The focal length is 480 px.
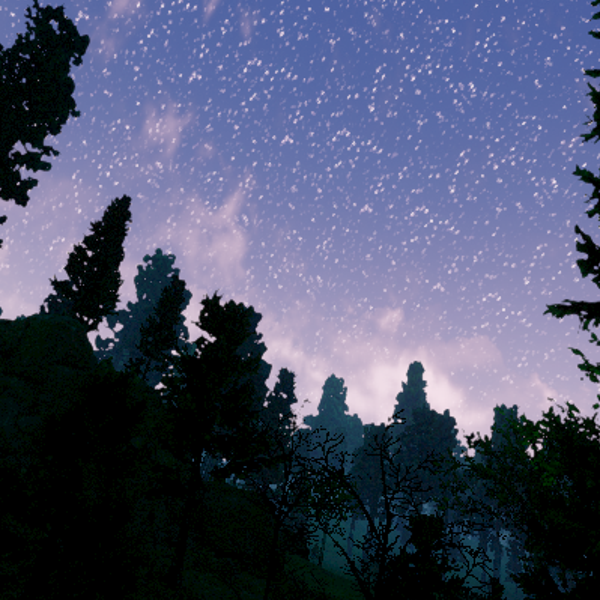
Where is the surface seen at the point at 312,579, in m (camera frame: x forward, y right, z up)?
(41.05, 0.83, -23.94)

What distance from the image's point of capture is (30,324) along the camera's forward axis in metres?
30.2

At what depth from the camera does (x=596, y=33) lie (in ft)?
45.1

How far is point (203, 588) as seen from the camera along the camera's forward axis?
20284 mm

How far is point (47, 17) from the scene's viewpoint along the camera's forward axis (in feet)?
184

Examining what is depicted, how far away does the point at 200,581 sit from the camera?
21468 mm

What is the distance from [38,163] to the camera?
50.2 m

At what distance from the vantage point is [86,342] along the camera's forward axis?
30632 mm

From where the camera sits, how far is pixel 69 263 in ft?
131

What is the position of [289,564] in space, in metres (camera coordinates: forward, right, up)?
(43.75, -1.17, -24.24)

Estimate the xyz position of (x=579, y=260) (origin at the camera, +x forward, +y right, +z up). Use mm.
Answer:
(11136, 6041, 839)

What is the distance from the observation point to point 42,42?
52236 mm
